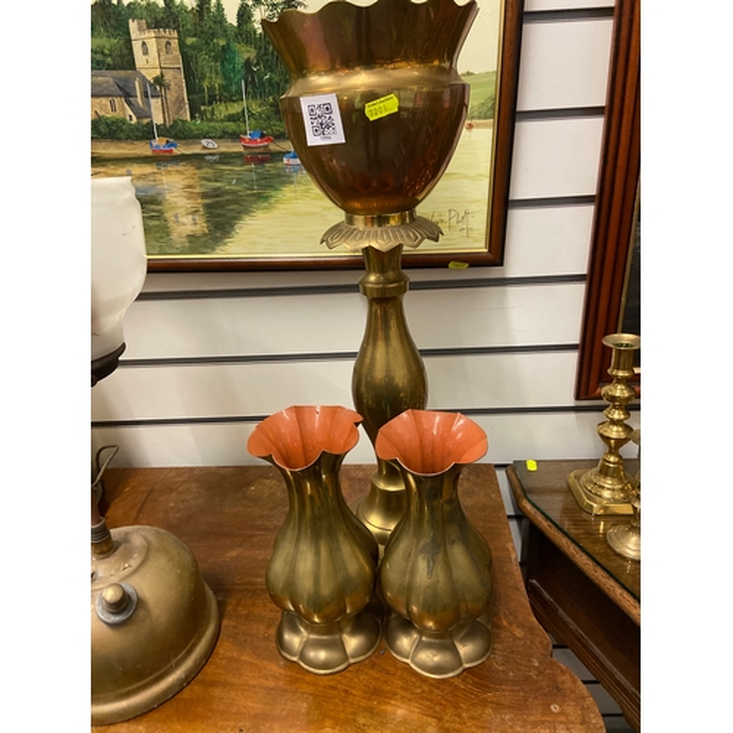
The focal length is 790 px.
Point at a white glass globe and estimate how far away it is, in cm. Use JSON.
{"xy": [115, 260], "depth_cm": 68.1}
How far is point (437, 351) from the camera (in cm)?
100.5
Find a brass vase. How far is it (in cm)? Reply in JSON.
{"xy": [318, 541], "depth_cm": 67.8}
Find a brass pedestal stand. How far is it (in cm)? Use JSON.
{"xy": [384, 380], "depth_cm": 75.8}
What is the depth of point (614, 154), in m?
0.882
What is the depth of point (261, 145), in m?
0.882
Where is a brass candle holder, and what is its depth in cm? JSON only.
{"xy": [614, 436], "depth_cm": 91.5}
